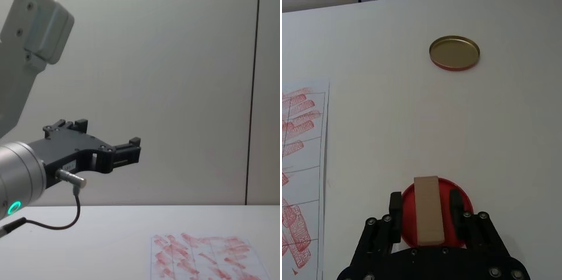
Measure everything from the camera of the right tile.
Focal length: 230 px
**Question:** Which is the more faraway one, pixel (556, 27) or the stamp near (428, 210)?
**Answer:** pixel (556, 27)

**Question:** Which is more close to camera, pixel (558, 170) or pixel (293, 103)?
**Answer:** pixel (558, 170)

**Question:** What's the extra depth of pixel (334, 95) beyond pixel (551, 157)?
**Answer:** 4.1 cm

